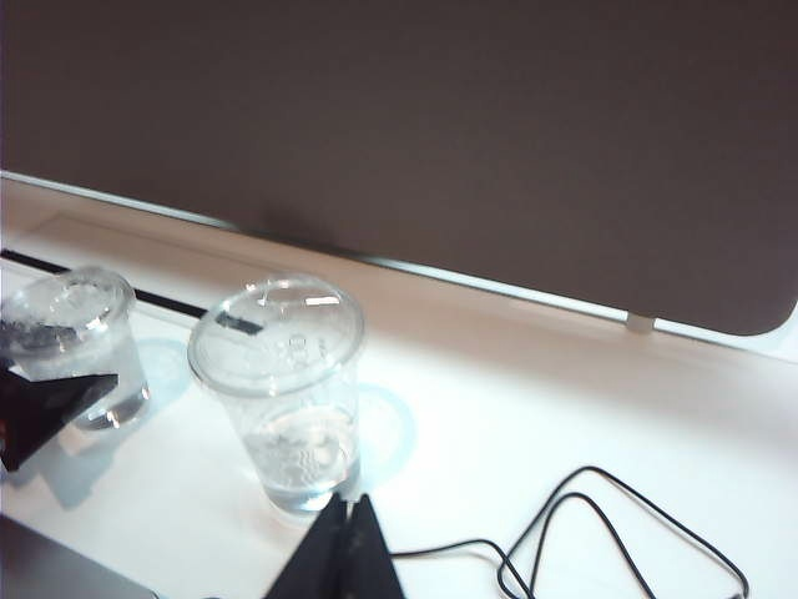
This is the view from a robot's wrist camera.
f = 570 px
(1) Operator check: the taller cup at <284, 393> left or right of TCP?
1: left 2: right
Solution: 1
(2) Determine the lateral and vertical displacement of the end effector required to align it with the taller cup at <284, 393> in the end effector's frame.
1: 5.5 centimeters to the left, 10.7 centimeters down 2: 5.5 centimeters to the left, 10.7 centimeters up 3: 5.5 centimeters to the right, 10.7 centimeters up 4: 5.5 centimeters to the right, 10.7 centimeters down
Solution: 1
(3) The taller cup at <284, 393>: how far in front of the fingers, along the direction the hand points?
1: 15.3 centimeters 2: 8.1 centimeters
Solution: 1
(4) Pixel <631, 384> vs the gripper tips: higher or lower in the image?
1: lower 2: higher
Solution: 2
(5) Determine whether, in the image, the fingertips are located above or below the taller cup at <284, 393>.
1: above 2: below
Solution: 2
